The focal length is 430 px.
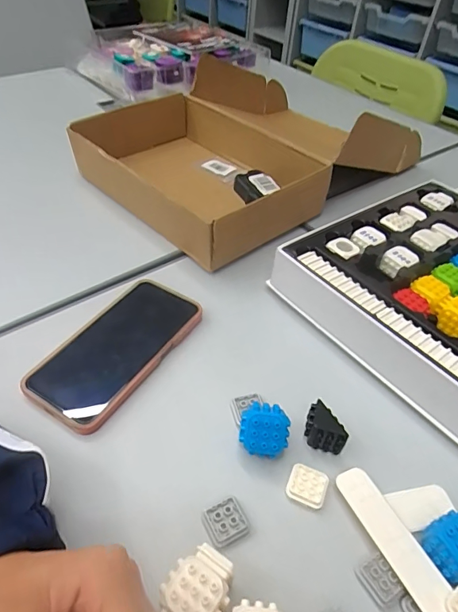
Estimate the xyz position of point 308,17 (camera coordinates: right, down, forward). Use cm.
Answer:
(36.2, -131.8, 195.5)

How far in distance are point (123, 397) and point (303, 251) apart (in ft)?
0.751

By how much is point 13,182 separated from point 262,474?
94.5cm

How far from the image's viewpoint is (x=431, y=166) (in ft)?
2.385

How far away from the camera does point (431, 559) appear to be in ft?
0.917

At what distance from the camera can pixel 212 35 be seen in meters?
0.920

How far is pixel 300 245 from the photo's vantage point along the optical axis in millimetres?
447

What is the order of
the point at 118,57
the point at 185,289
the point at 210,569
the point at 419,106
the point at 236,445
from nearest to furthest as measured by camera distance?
1. the point at 210,569
2. the point at 236,445
3. the point at 185,289
4. the point at 118,57
5. the point at 419,106

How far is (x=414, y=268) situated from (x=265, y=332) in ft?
0.560

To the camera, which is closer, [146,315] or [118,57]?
[146,315]

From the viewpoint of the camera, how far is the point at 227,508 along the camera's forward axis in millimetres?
302

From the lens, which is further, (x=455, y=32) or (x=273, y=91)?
(x=455, y=32)

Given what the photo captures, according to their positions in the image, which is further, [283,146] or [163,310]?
[283,146]

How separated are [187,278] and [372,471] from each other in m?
0.272

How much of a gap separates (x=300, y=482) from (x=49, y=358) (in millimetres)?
240

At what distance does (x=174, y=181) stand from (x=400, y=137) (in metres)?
0.339

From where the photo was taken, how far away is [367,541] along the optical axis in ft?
0.958

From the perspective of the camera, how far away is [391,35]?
5.851 feet

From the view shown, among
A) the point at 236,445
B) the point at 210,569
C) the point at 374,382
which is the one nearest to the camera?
the point at 210,569

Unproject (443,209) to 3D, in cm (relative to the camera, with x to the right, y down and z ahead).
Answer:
(26.6, -12.0, 53.2)

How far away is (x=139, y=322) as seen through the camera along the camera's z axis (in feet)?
1.357

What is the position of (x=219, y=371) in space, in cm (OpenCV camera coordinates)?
(-0.9, 6.1, 39.9)

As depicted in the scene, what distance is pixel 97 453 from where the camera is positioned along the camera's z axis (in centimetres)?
33.4
